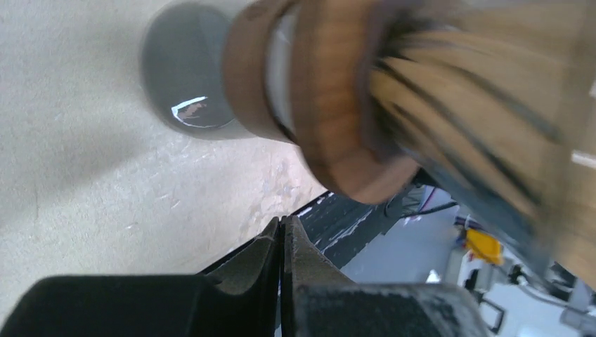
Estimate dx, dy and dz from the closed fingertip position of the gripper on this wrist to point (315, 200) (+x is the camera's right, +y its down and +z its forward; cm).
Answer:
(2.2, 0.7, 18.3)

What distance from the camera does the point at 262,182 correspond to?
10.56 inches

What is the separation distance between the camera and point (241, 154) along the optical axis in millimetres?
244

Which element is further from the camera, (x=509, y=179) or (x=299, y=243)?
(x=299, y=243)

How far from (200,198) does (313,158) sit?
0.150m

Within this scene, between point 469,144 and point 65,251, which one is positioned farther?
point 65,251

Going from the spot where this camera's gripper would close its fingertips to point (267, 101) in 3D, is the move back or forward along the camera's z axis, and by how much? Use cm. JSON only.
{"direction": "back", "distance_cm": 3.0}

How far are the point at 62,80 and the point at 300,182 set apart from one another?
0.204m

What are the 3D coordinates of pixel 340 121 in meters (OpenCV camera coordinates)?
(0.012, -0.016, 0.097)

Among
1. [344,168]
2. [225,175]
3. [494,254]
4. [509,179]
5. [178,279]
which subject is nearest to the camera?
[178,279]

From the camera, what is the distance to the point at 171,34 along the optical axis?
0.185 meters

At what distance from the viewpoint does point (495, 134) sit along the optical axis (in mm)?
74

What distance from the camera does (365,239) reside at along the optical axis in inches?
16.55

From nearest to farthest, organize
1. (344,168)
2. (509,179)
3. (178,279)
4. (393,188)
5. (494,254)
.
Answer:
(178,279) → (509,179) → (344,168) → (393,188) → (494,254)

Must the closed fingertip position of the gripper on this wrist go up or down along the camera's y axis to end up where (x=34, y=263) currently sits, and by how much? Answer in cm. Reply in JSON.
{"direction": "down", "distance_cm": 2.5}

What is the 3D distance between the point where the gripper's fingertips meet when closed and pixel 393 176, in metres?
0.055

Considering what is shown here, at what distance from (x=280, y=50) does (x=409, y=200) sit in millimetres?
424

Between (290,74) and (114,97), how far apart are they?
0.429 ft

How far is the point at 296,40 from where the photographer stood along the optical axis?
8.9cm

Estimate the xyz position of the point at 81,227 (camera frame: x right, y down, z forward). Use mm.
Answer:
(-128, 32, 173)

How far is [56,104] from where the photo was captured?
0.152 m

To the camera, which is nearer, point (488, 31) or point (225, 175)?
point (488, 31)

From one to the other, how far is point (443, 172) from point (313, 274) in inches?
1.91

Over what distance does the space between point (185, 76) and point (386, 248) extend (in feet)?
1.295

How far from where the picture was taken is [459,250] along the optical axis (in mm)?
792

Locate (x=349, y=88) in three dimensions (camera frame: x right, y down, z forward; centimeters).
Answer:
(1.5, -2.6, 9.6)

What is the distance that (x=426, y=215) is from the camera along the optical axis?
58.1cm
